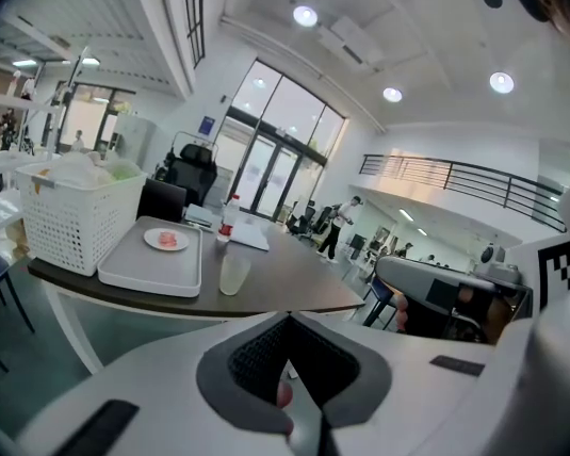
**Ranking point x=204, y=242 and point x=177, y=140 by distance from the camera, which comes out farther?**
point x=177, y=140

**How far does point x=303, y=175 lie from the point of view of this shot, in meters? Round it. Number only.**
5.0

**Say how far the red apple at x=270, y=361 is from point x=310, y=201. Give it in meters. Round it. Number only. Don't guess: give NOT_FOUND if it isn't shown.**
NOT_FOUND

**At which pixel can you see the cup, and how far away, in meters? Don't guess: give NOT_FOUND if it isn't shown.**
x=232, y=274, 0.4 metres

